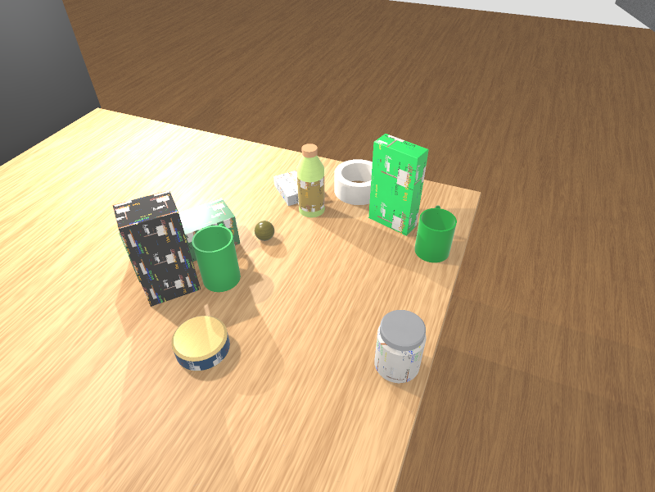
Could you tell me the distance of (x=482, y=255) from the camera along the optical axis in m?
2.012

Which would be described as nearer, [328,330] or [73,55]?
[328,330]

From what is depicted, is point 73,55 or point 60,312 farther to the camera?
point 73,55

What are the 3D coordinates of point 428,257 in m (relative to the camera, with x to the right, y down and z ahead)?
(0.190, 0.022, 0.871)

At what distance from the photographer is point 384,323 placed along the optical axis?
65.3 centimetres

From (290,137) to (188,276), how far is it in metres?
2.079

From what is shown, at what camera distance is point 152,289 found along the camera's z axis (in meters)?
0.781

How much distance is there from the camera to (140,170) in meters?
1.112

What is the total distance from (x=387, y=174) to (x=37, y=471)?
70.4 cm

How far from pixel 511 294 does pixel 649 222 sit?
88.5 centimetres

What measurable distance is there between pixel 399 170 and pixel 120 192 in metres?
0.631

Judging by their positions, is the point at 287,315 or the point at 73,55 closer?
the point at 287,315

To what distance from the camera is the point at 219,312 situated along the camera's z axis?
792 millimetres

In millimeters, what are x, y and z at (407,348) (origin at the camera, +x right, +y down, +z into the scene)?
(108, 138, 630)

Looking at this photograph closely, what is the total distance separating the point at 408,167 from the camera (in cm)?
83.2

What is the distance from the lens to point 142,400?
2.214 ft

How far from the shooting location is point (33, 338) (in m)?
0.757
